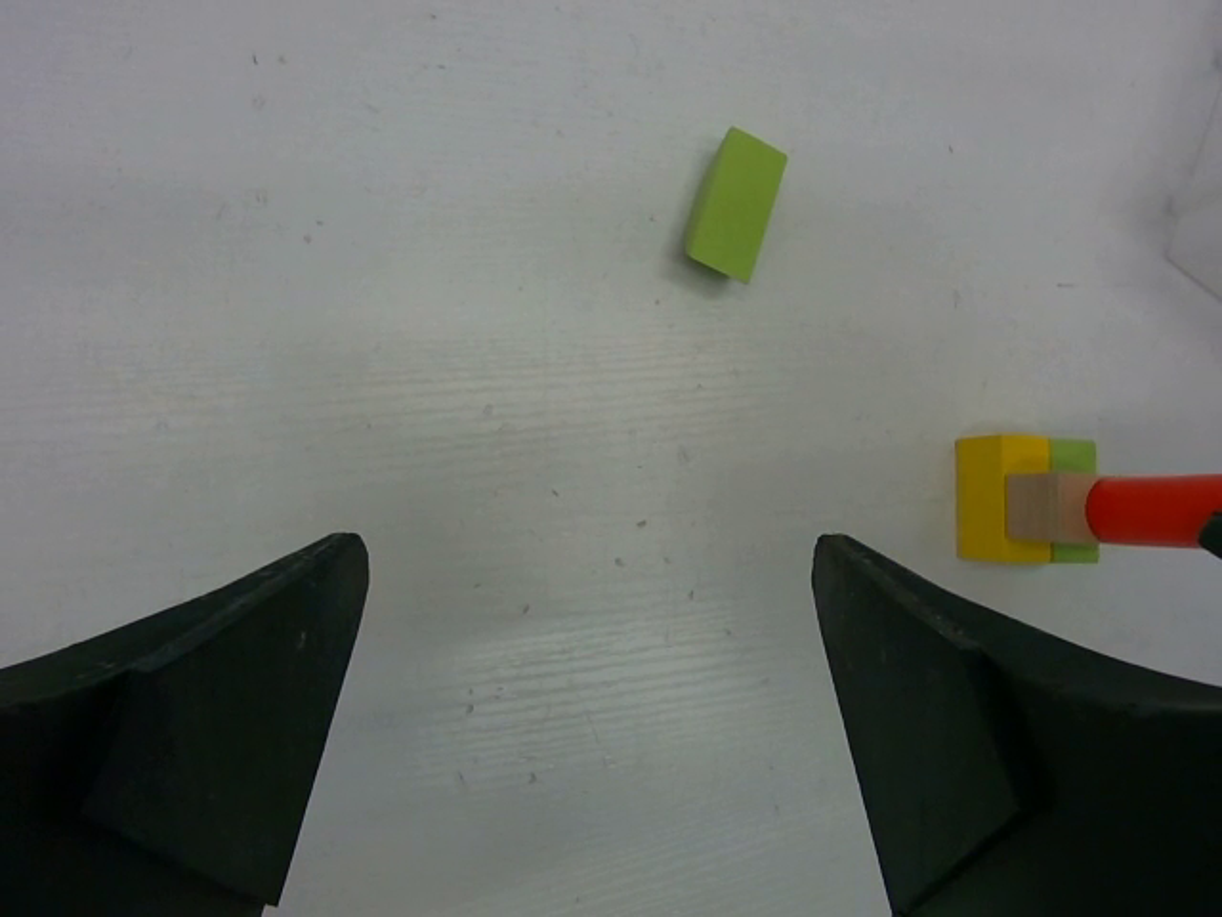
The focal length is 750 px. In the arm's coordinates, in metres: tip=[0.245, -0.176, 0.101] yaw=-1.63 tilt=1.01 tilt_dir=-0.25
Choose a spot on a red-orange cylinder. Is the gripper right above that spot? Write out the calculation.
Red-orange cylinder: at (1131, 511)
Going straight down, the gripper lands at: (504, 580)
Gap right in the picture ≈ 0.203 m
Gap up in the picture ≈ 0.023 m
Picture right, in the arm's axes = (cos(yaw), sin(yaw)) = (cos(-1.63), sin(-1.63)) = (-0.059, -0.998)
Picture up, in the arm's axes = (-sin(yaw), cos(yaw)) = (0.998, -0.059)
Move = gap right × picture right + gap up × picture up = 0.203 × (-0.059, -0.998) + 0.023 × (0.998, -0.059) = (0.011, -0.204) m
New position = tip + move = (0.245, -0.176) + (0.011, -0.204) = (0.256, -0.380) m
Distance to move = √(0.011² + (-0.204)²) = 0.204 m
Lined up (within 0.02 m)? 0.204 ≥ 0.02, so no
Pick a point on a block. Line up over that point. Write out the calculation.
Block: at (736, 199)
Going straight down, the gripper lands at: (504, 580)
Gap right in the picture ≈ 0.075 m
Gap up in the picture ≈ 0.134 m
Picture right, in the arm's axes = (cos(yaw), sin(yaw)) = (cos(-1.63), sin(-1.63)) = (-0.059, -0.998)
Picture up, in the arm's axes = (-sin(yaw), cos(yaw)) = (0.998, -0.059)
Move = gap right × picture right + gap up × picture up = 0.075 × (-0.059, -0.998) + 0.134 × (0.998, -0.059) = (0.129, -0.083) m
New position = tip + move = (0.245, -0.176) + (0.129, -0.083) = (0.374, -0.259) m
Distance to move = √(0.129² + (-0.083)²) = 0.153 m
Lined up before moving (within 0.02 m)? 0.153 ≥ 0.02, so no
